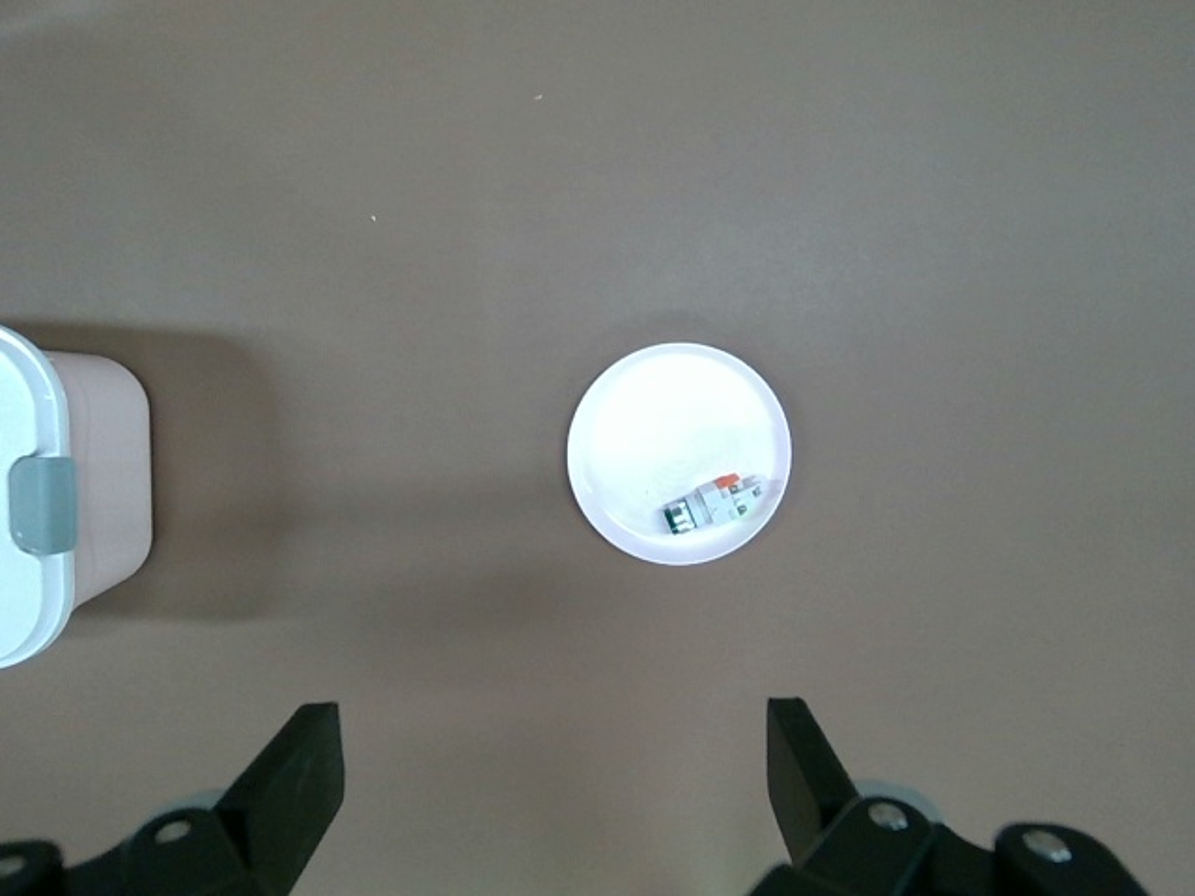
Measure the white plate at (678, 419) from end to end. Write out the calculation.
True size ≈ 18.5 cm
Edge pixels: (568, 454), (790, 454)
Size in pixels = 790 - 568 = 222 px
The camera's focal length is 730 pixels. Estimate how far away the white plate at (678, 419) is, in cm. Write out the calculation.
Distance = focal length * true size / size in pixels = 730 * 18.5 / 222 = 60.8 cm
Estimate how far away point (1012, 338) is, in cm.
59.5
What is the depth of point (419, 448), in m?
0.619
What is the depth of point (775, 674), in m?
0.634
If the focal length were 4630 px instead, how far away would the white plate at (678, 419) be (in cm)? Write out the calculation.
Distance = focal length * true size / size in pixels = 4630 * 18.5 / 222 = 385.8 cm
